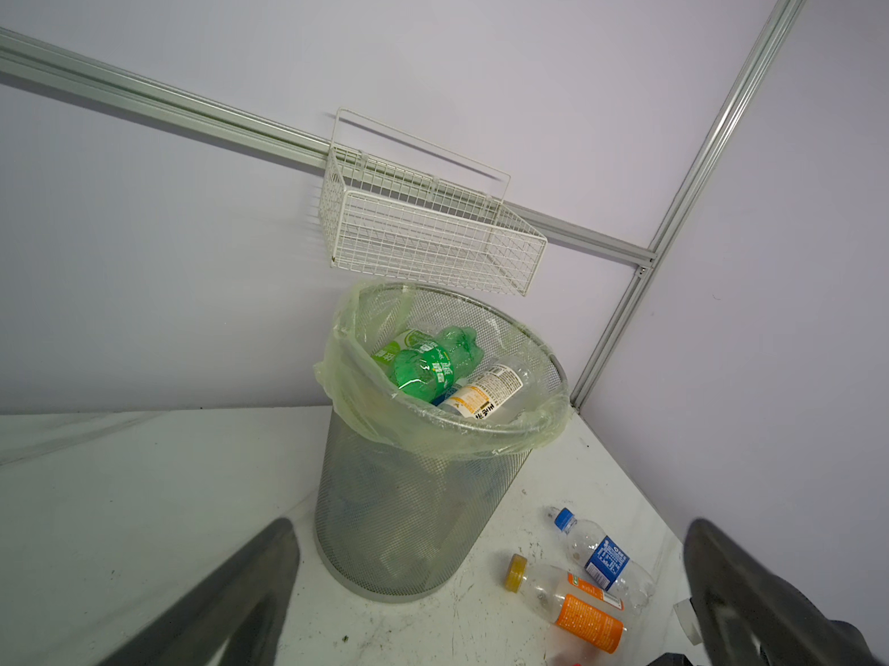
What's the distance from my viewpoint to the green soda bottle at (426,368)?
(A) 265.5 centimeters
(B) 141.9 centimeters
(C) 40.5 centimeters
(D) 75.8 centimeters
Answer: C
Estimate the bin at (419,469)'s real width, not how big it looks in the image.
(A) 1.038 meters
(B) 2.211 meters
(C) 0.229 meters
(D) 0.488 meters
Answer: C
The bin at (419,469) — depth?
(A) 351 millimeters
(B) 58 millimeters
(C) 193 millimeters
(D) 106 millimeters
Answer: A
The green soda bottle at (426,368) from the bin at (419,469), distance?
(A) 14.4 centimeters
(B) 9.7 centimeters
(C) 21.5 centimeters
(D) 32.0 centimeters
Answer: B
